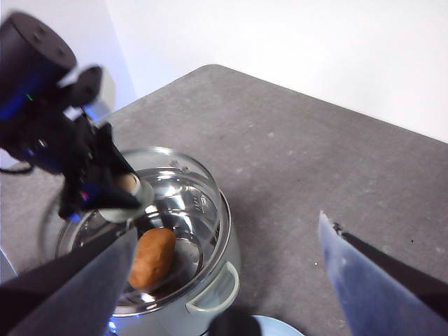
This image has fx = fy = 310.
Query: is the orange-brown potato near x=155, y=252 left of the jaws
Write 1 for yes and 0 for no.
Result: 1
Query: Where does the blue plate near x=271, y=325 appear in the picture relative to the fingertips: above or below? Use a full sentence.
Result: In the picture, the blue plate near x=271, y=325 is below the fingertips.
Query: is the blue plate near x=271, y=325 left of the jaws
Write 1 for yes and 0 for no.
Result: 0
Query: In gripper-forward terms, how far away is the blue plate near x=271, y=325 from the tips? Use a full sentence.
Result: For the fingertips to be even with the blue plate near x=271, y=325, the arm must advance 209 mm.
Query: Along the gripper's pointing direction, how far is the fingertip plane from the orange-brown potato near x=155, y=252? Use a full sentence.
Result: In the gripper's forward direction, the gap from the tips to the orange-brown potato near x=155, y=252 measures 250 mm.
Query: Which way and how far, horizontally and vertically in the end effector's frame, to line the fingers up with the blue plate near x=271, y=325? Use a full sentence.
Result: The sideways and vertical offset from the gripper's axis to the blue plate near x=271, y=325 is 57 mm right and 285 mm down.
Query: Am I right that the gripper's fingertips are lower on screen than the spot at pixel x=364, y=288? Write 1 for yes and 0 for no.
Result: 0.
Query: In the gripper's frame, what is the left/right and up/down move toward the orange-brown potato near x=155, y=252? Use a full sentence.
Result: To center the orange-brown potato near x=155, y=252 on the tool axis, the gripper moves 102 mm left and 196 mm down.
